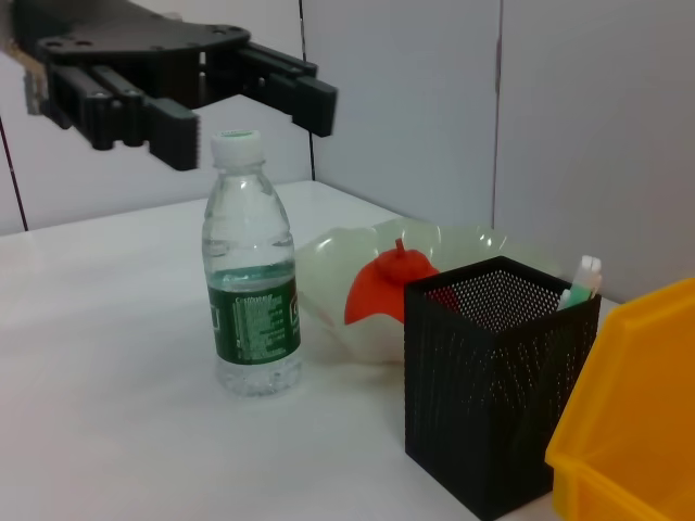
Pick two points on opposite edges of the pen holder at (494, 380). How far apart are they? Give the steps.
Actual span ≈ 13.1 cm
Edge pixels: (448, 491), (515, 261)
Apparent span = sqrt((515 - 448)^2 + (491 - 261)^2) = 240 px
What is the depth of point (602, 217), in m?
0.56
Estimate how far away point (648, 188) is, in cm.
51.5
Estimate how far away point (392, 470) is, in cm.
37.6
